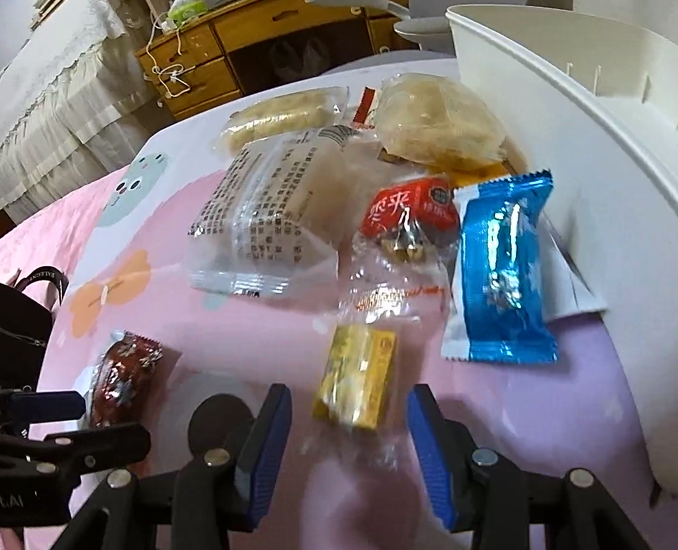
From where the picture was taken, the spot at column 523, row 127 is about 15 centimeters away.
In camera coordinates, the spot at column 489, row 135 has a depth of 16 centimeters.
The depth of the spot at column 379, row 389 is 12 centimeters.
